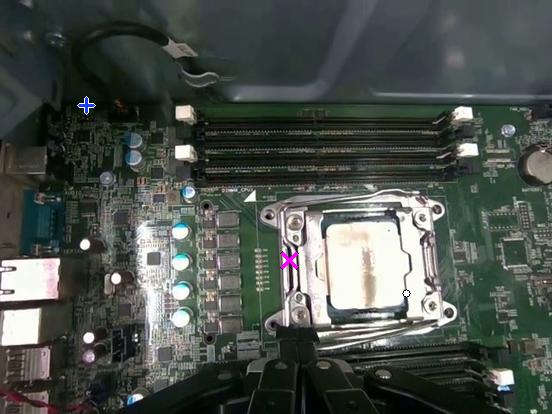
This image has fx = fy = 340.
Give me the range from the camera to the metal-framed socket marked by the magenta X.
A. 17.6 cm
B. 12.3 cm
A
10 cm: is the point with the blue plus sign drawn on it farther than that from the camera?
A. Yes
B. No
A
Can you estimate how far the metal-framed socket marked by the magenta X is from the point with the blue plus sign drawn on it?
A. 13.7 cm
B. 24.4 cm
A
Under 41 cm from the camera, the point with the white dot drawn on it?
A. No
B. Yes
B
